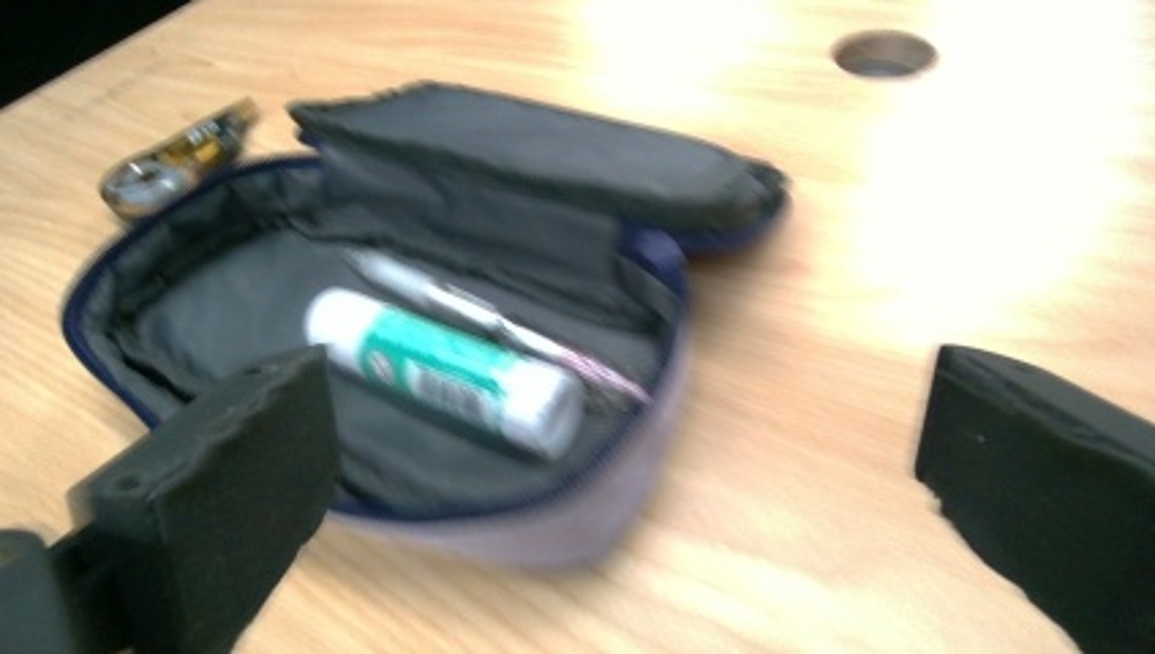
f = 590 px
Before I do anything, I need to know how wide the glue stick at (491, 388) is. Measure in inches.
about 1.0 in
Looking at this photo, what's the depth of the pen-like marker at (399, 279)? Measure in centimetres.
about 23.3 cm
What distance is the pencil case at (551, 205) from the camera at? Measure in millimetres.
about 204 mm
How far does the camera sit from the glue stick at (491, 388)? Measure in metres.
about 0.172 m
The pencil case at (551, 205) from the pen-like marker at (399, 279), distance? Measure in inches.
about 2.8 in
